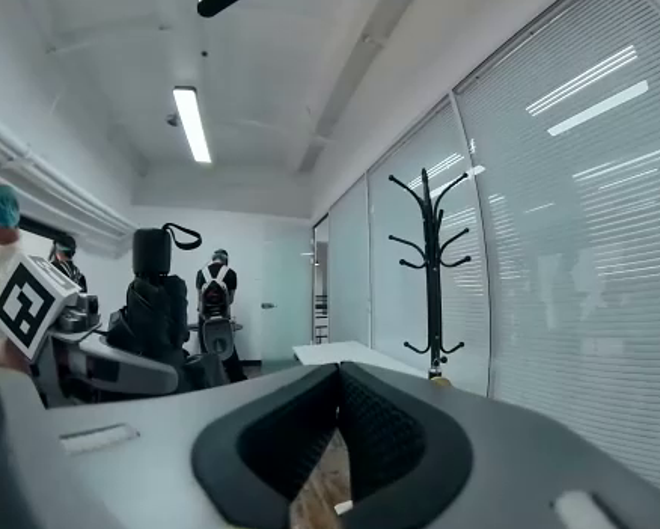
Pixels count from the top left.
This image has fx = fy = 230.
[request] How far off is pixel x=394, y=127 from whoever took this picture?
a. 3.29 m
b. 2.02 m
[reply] b
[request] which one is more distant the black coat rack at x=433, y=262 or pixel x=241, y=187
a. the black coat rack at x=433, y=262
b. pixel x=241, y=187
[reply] b
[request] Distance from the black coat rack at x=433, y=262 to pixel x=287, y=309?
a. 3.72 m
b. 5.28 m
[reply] a
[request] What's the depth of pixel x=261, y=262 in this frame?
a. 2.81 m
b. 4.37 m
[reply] b
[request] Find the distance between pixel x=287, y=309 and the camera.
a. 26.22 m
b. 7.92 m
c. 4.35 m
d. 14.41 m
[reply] c
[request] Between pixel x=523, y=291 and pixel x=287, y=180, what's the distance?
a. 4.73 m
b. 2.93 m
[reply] a
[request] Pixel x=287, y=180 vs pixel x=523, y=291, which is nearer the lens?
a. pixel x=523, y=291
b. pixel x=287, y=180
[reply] a
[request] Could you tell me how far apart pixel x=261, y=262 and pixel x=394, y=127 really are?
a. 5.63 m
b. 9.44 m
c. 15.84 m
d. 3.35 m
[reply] d
